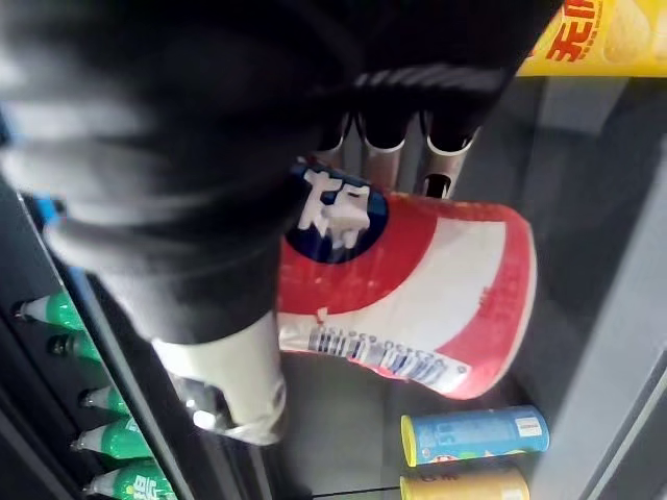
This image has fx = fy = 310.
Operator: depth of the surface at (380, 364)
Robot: 9.5 cm.
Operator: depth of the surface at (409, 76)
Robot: 7.0 cm.
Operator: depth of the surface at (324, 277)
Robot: 9.1 cm.
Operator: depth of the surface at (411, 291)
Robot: 9.1 cm.
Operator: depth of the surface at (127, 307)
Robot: 6.5 cm.
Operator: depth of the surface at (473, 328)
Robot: 9.0 cm.
